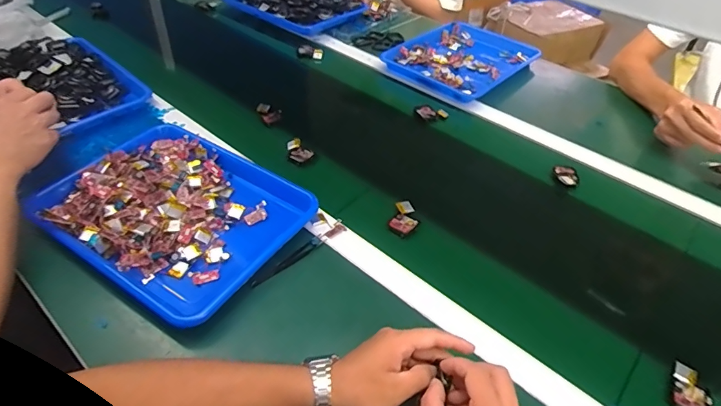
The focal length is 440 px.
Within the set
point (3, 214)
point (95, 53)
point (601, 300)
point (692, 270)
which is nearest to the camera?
point (3, 214)

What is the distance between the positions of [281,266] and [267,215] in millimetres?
85

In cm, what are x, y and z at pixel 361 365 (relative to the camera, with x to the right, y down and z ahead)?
(0.1, 14.9, 40.8)

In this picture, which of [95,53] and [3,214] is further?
[95,53]

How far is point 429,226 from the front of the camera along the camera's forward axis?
621 mm

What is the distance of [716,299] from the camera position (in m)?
0.95

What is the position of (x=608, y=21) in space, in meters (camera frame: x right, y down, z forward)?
(1.226, -0.900, 2.199)

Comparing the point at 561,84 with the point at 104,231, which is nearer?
the point at 104,231

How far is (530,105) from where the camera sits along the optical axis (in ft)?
3.09

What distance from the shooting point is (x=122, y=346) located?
49.4cm

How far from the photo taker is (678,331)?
98.7cm

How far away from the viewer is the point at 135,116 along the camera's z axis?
2.567ft

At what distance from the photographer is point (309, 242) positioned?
1.944 feet

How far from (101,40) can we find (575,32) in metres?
2.05

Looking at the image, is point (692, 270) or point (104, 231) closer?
point (104, 231)

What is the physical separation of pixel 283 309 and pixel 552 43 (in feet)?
7.13

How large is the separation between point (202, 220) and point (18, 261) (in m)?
0.21

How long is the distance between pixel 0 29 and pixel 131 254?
65.9 cm

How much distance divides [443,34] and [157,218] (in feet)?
2.59

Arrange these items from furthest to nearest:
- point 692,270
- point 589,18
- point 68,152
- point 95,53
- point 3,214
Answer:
point 589,18 → point 692,270 → point 95,53 → point 68,152 → point 3,214

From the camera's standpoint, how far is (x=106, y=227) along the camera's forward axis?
542mm

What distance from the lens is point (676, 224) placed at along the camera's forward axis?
675 millimetres

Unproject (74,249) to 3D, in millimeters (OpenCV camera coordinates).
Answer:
(-347, 57, 539)
